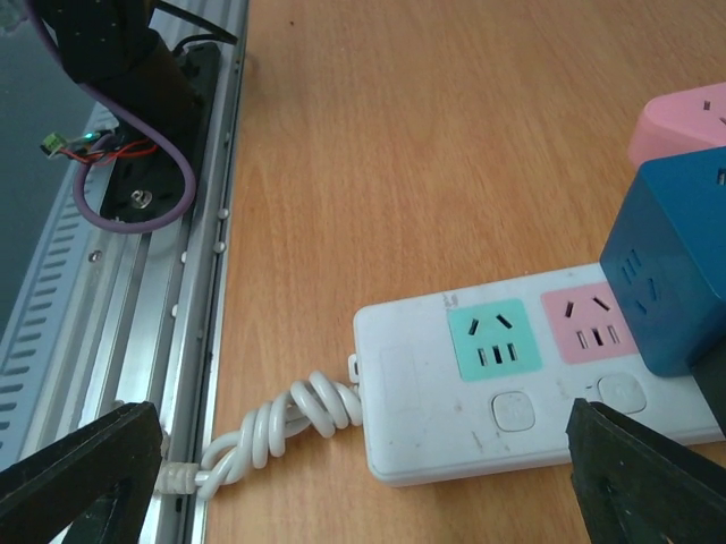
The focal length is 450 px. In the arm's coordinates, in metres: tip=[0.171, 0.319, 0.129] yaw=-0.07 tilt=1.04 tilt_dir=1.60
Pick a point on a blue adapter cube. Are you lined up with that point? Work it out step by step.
Blue adapter cube: pixel (664, 254)
Where the gripper would land if lowered vertically: (405, 487)
Error right in the image ≈ 0.095 m
Error up in the image ≈ 0.061 m
Image right, in the arm's axes = (cos(yaw), sin(yaw)) = (cos(-0.07), sin(-0.07)) = (0.998, -0.070)
Image up, in the arm's axes = (-sin(yaw), cos(yaw)) = (0.070, 0.998)
Move = error right × image right + error up × image up = 0.095 × (0.998, -0.070) + 0.061 × (0.070, 0.998) = (0.099, 0.054) m
Goal = tip + move = (0.171, 0.319) + (0.099, 0.054) = (0.270, 0.373) m
Length of the move = √(0.099² + 0.054²) = 0.113 m
Lined up (within 0.02 m)? 0.113 ≥ 0.02, so no
